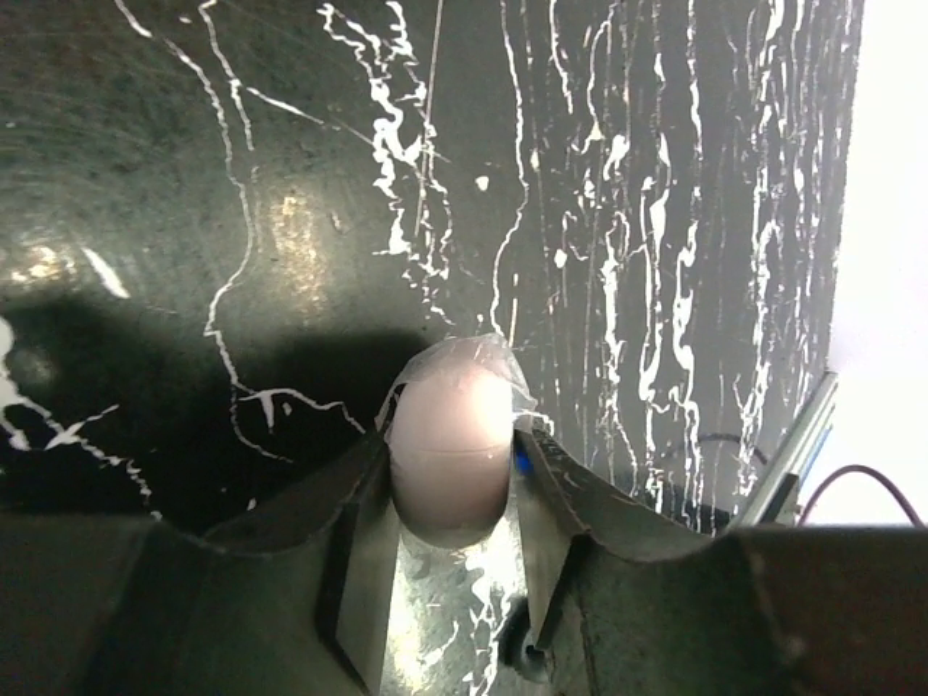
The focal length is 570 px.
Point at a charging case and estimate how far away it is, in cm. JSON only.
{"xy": [450, 442], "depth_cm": 12.0}
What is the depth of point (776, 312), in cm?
43.2
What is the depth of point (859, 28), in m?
0.493
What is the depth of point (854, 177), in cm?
56.7
